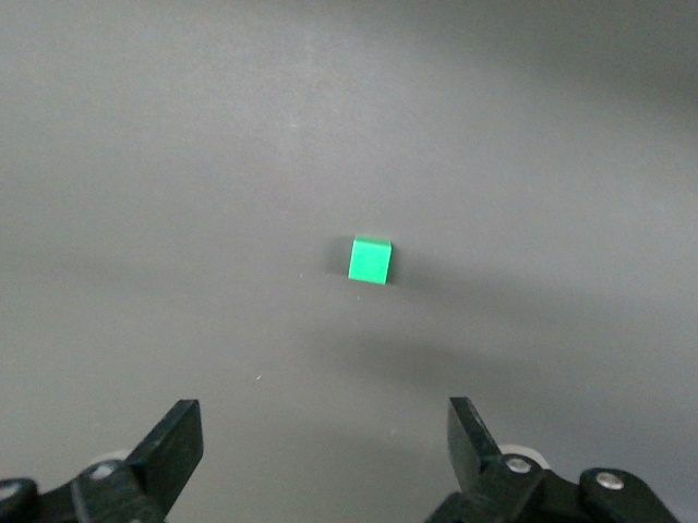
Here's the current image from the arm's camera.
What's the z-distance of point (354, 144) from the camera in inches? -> Roughly 16.0 in.
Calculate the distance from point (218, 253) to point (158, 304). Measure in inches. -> Roughly 3.5 in.
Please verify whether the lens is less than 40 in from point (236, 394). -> Yes.
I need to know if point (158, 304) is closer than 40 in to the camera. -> Yes.
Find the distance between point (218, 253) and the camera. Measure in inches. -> Roughly 17.1 in.
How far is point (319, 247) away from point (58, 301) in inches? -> Roughly 11.6 in.
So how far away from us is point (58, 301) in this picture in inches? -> Roughly 18.0 in.
